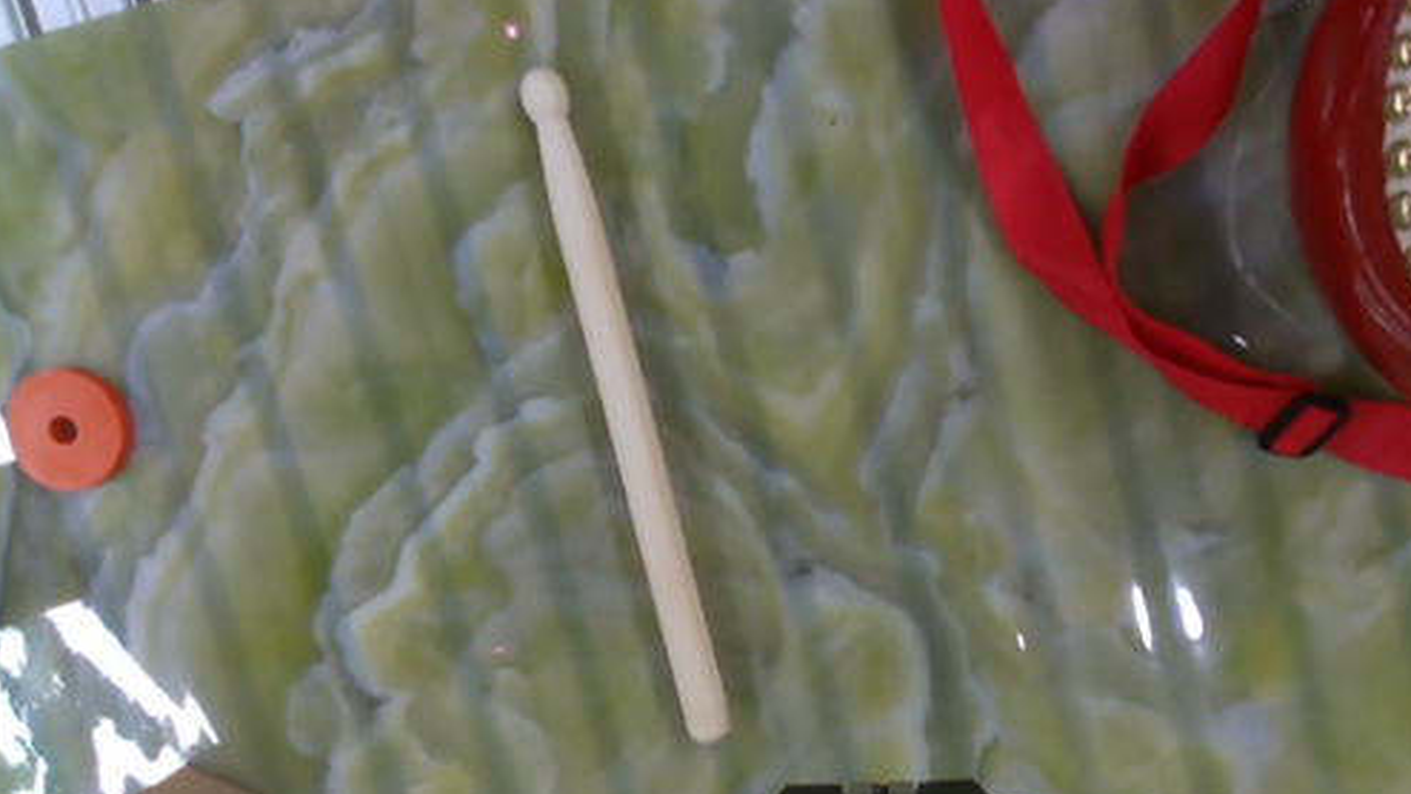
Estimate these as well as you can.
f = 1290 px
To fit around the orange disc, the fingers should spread 0.043 meters.
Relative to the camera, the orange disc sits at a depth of 0.442 meters.
